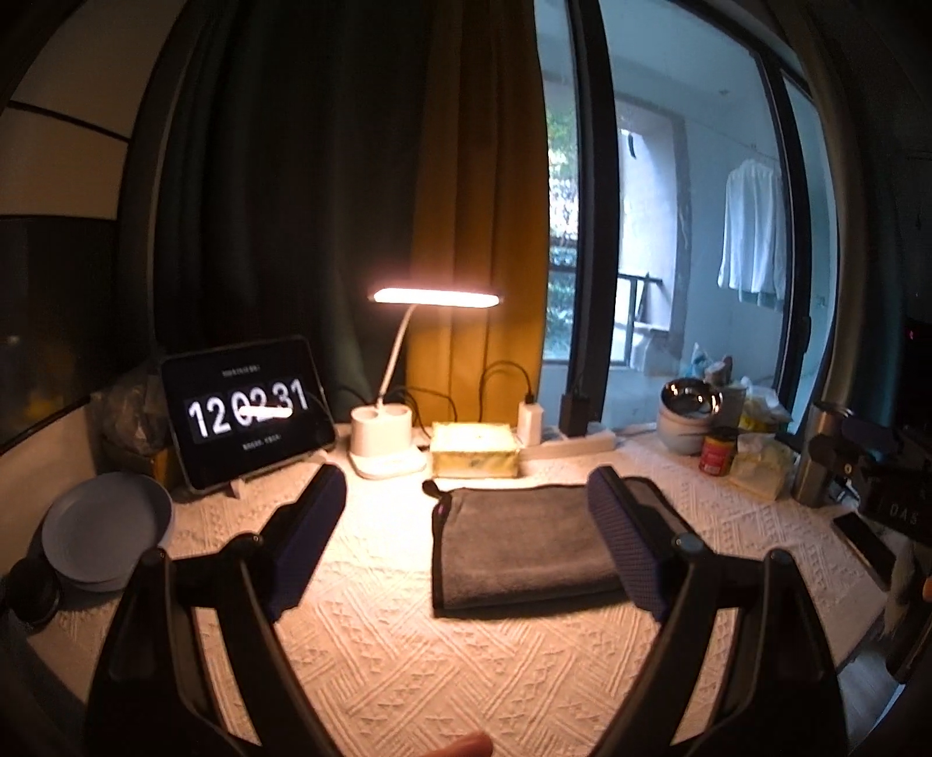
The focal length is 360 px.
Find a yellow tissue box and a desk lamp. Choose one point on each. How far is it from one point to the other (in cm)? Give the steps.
Yellow tissue box: at (464, 450), depth ≈ 47.7 cm
Desk lamp: at (383, 450), depth ≈ 51.2 cm
Offset across the image ≈ 12.0 cm
Depth offset = 51.2 − 47.7 = 3.5 cm
Total distance = √(offset across the image² + depth offset²) = √(12.0² + 3.5²) = 12.5 cm
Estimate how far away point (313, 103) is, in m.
0.466
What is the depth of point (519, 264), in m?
0.537
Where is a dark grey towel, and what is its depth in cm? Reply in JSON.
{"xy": [502, 545], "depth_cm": 34.2}
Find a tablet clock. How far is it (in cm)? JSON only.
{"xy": [247, 408], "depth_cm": 43.1}
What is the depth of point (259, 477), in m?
0.427
